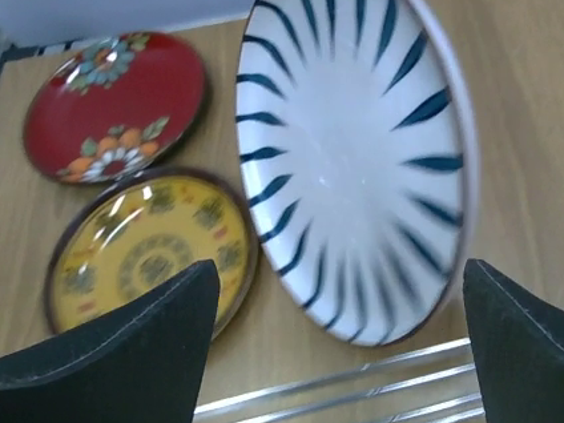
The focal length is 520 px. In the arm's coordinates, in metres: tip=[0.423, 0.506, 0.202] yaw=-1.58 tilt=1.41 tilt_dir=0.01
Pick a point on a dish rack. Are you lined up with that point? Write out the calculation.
Dish rack: pixel (385, 417)
Where the gripper would land if it went straight down: (387, 393)
Offset right in the image: about -0.002 m
Offset up in the image: about -0.012 m
Image right, in the arm's axes = (cos(yaw), sin(yaw)) = (cos(-1.58), sin(-1.58)) = (-0.009, -1.000)
Image up, in the arm's axes = (-sin(yaw), cos(yaw)) = (1.000, -0.009)
Move = offset right * image right + offset up * image up = -0.002 * (-0.009, -1.000) + (-0.012) * (1.000, -0.009) = (-0.012, 0.002) m
Target = tip + move = (0.423, 0.506) + (-0.012, 0.002) = (0.411, 0.508) m
Distance to move = sqrt((-0.012)^2 + 0.002^2) = 0.012 m
Lined up (within 0.02 m)? 0.012 < 0.02, so yes
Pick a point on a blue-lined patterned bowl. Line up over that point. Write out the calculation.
Blue-lined patterned bowl: pixel (358, 144)
Where the gripper would land if it went straight down: (387, 393)
Offset right in the image: about -0.003 m
Offset up in the image: about 0.100 m
Image right, in the arm's axes = (cos(yaw), sin(yaw)) = (cos(-1.58), sin(-1.58)) = (-0.009, -1.000)
Image up, in the arm's axes = (-sin(yaw), cos(yaw)) = (1.000, -0.009)
Move = offset right * image right + offset up * image up = -0.003 * (-0.009, -1.000) + 0.100 * (1.000, -0.009) = (0.100, 0.002) m
Target = tip + move = (0.423, 0.506) + (0.100, 0.002) = (0.523, 0.508) m
Distance to move = sqrt(0.100^2 + 0.002^2) = 0.100 m
Lined up to begin with (within 0.02 m)? 0.100 >= 0.02, so no
